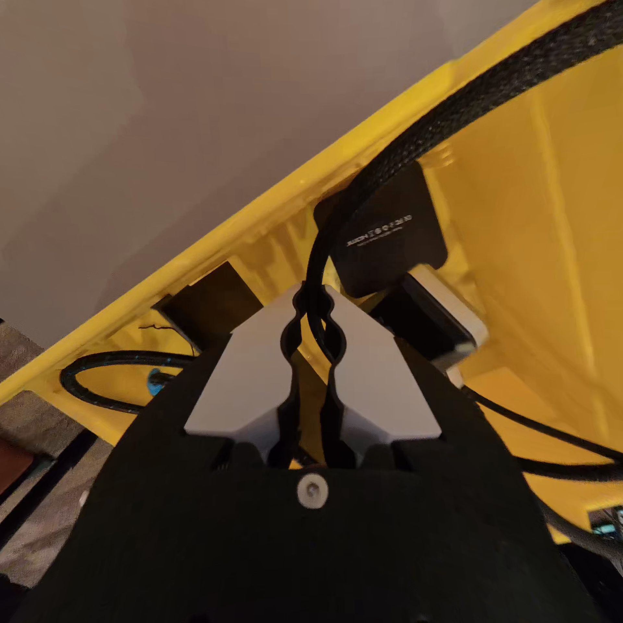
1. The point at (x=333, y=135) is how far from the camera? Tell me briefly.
0.145 m or so.
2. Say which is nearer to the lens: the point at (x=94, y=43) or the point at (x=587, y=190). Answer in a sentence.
It looks like the point at (x=587, y=190) is nearer.
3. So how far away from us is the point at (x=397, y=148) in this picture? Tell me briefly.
Maybe 0.074 m.
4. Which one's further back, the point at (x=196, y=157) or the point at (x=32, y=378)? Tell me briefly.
Probably the point at (x=196, y=157).
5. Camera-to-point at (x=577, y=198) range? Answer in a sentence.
It's 0.079 m away.
